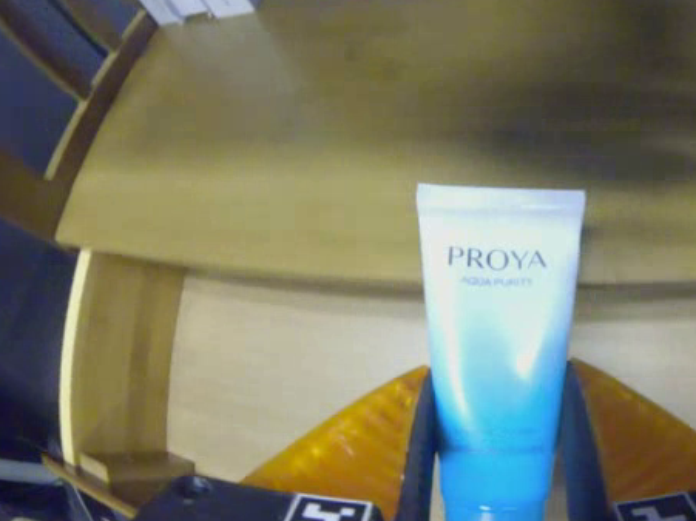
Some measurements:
Is the gap between the camera and the spot at pixel (435, 285) smaller than 7 centimeters?
No
Give me the range from the camera to the open drawer located at (275, 370).
33.5 centimeters
Give me the depth of the spot at pixel (375, 196).
21.7 centimeters
How far does the white-to-blue tube located at (497, 339) lie from the point of view of this shot?
11.6 centimeters
